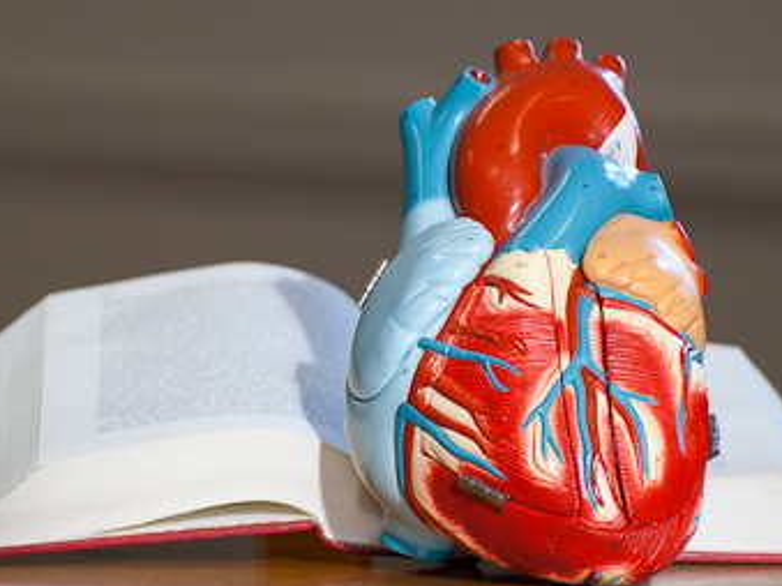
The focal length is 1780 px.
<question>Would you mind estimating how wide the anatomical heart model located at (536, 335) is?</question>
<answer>105 millimeters.</answer>
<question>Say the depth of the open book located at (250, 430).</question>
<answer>589 millimeters.</answer>
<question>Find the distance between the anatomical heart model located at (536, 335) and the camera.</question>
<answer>531 millimeters.</answer>
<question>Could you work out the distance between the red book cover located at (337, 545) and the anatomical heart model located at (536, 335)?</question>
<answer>102 millimeters.</answer>
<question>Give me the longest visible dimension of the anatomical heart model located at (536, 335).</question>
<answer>160 millimeters.</answer>
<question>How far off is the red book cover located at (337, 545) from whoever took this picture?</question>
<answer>578 millimeters.</answer>
